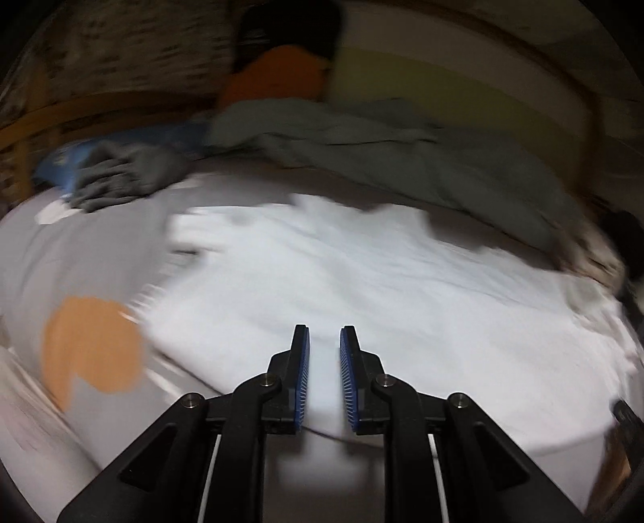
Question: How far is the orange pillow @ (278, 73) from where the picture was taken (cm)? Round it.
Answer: Around 75 cm.

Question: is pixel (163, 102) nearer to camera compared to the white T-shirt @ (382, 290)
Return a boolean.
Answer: False

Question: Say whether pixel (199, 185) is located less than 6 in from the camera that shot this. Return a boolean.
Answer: False

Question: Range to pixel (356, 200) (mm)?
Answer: Around 460 mm.

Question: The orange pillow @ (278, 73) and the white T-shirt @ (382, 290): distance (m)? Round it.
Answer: Around 1.00 m.

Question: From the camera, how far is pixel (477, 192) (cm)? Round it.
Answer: Around 49 cm.

